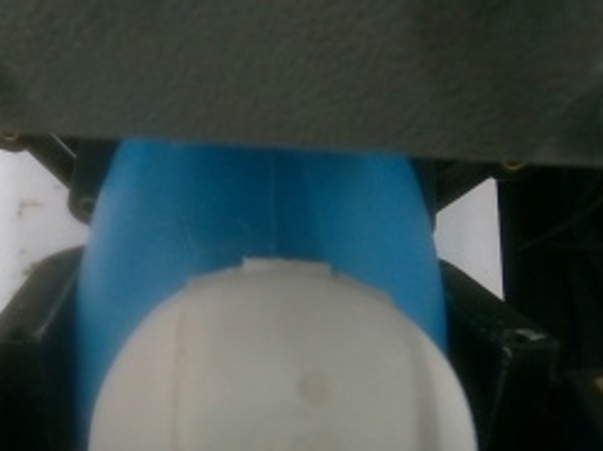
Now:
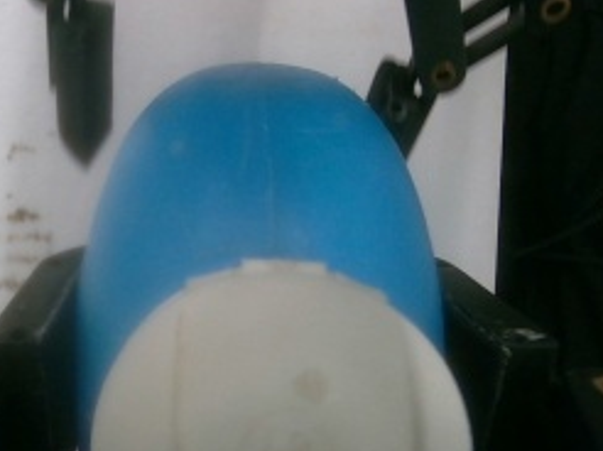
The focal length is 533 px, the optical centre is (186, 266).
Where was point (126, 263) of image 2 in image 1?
moved
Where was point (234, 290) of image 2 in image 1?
moved
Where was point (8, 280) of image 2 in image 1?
hidden
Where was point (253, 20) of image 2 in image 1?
hidden
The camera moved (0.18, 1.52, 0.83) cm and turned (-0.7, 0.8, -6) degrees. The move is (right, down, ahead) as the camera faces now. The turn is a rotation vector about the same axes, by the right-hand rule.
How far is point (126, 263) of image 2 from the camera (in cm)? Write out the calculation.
Same point in image 1: it moved, so can't triangulate
Depth by eye ≈ 7.6 cm
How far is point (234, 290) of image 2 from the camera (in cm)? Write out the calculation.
Same point in image 1: it moved, so can't triangulate
Depth by eye ≈ 6.6 cm
